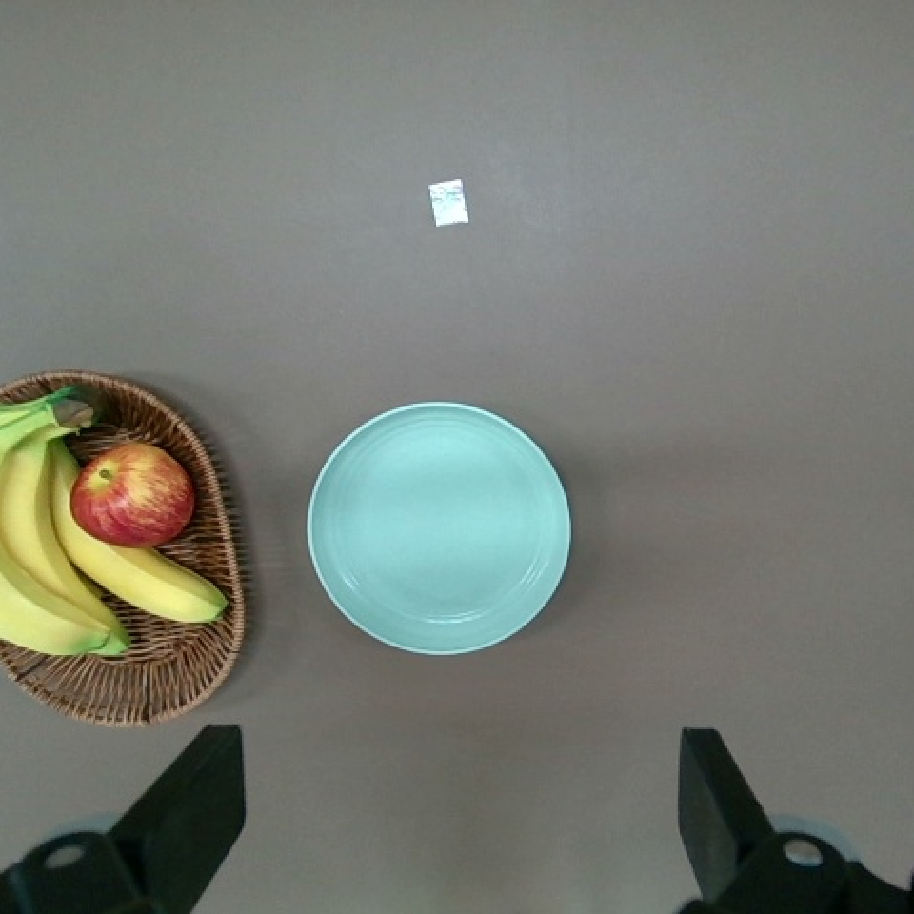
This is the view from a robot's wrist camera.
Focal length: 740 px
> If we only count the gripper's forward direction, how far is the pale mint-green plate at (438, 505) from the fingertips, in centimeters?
41.2
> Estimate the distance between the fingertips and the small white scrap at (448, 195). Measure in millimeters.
448
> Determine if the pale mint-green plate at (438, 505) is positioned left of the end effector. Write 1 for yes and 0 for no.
1
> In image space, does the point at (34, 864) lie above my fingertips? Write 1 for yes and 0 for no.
0
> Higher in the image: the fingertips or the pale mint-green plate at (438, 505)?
the pale mint-green plate at (438, 505)
